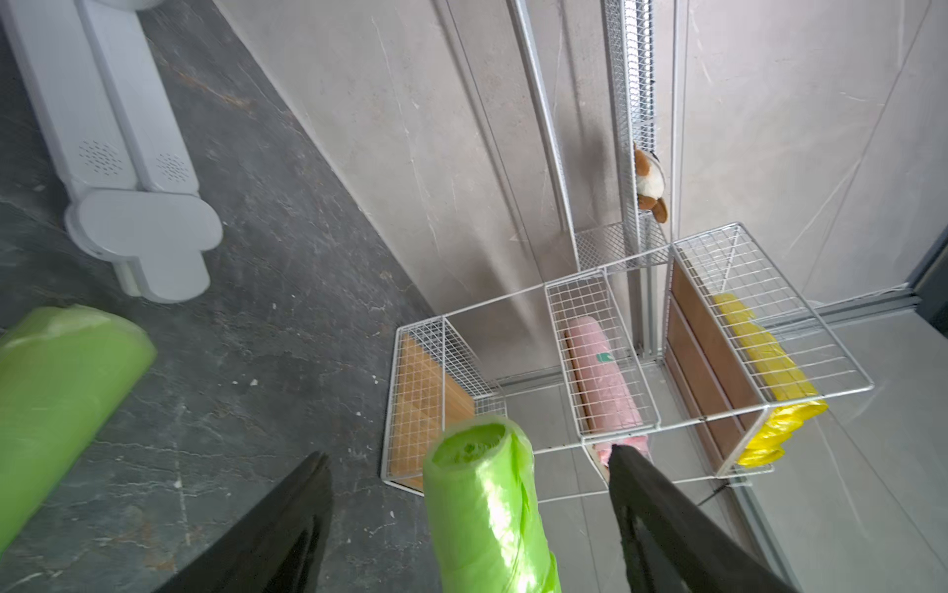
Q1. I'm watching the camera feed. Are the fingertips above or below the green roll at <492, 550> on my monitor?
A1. The fingertips appear above the green roll at <492, 550> in the picture.

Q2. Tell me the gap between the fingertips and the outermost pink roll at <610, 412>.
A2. About 29.7 cm from the outermost pink roll at <610, 412>.

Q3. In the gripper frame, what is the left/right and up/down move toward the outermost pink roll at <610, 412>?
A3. The in-plane displacement from the gripper axis to the outermost pink roll at <610, 412> amounts to 14.3 cm right and 17.9 cm down.

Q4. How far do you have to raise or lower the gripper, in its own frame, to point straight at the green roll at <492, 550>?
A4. The TCP, moving up or down in the gripper's frame to center on the green roll at <492, 550>, needs to go 6.8 cm down.

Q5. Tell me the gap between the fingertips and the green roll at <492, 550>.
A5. About 7.0 cm from the green roll at <492, 550>.

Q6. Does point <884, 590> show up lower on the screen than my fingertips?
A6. Yes.

